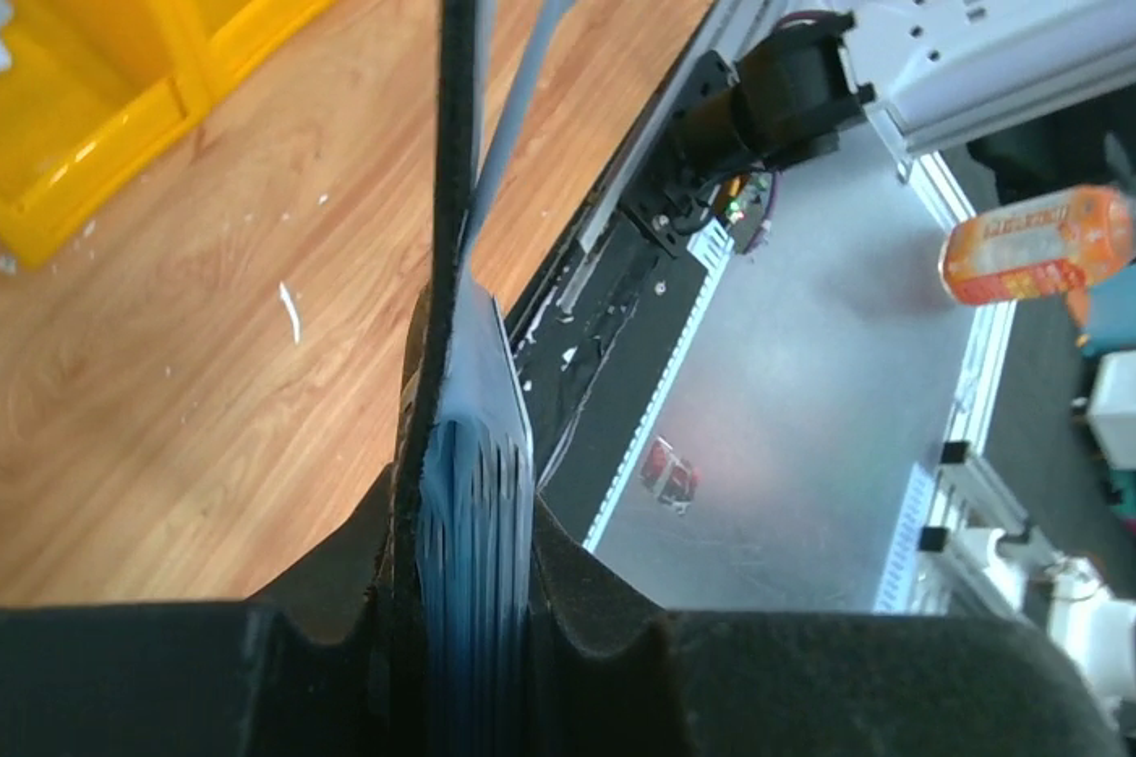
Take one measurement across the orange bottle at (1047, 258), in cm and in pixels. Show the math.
Actual size ≈ 10.1 cm
Endpoints: (1031, 200), (1057, 292)
Size in pixels = √((1057 - 1031)² + (292 - 200)²) = 96 px
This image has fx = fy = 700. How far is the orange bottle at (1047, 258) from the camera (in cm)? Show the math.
Depth = focal length · actual size / size in pixels = 700 · 10.1 / 96 = 73.6 cm
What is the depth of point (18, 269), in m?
0.325
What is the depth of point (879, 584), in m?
0.676
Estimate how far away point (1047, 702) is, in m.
0.032
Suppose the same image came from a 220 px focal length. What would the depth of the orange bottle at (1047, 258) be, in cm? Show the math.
Depth = focal length · actual size / size in pixels = 220 · 10.1 / 96 = 23.1 cm
